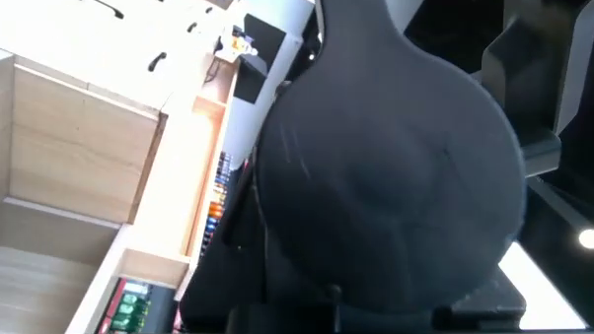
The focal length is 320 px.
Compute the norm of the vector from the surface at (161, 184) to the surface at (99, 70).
52.3 cm

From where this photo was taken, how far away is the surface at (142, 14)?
103.0 cm

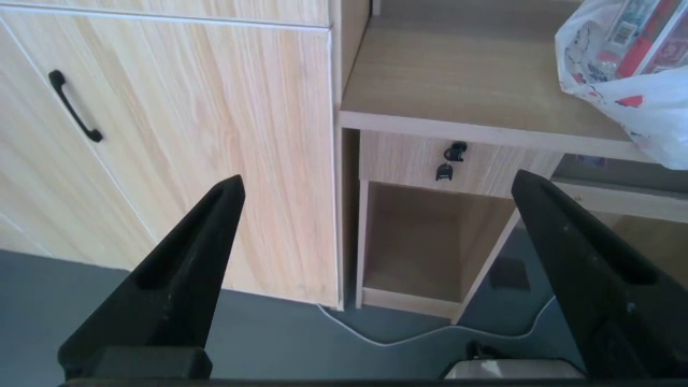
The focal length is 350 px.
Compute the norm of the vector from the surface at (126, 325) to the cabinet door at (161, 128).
55.1 cm

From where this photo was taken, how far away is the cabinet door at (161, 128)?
55.0 cm

